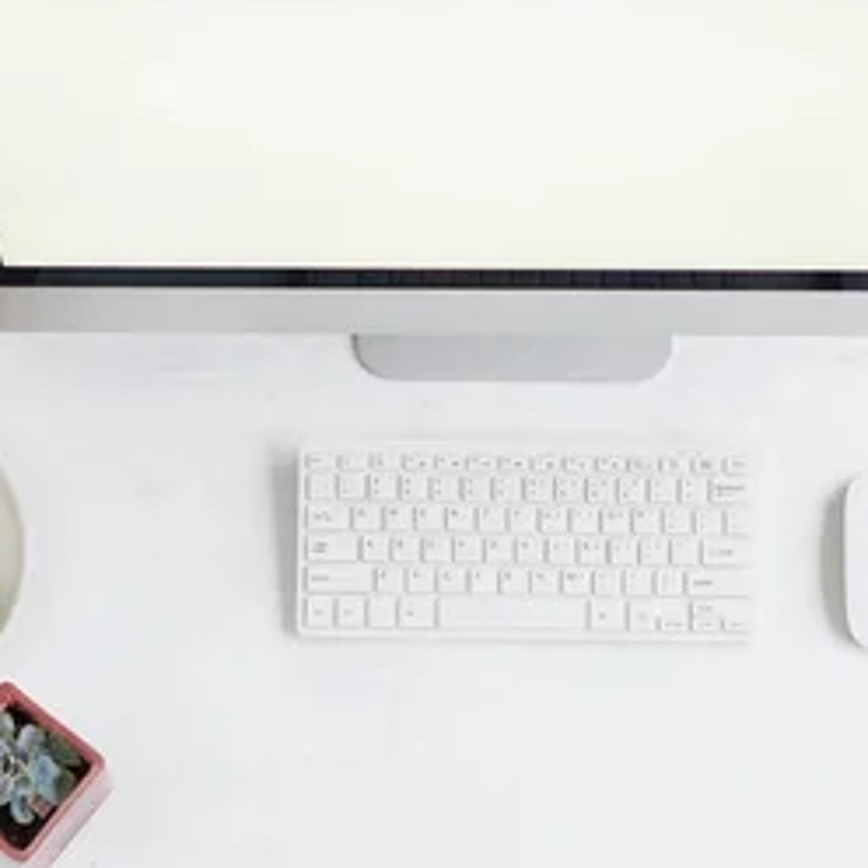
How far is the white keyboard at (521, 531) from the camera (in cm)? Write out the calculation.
Endpoints: (294, 540), (755, 545)
Real size ~ 26.6 cm
Size in pixels = sqrt((755 - 294)**2 + (545 - 540)**2) = 461 px
Focal length ~ 1870 px
Depth = focal length * real size / size in pixels = 1870 * 26.6 / 461 = 107.9 cm
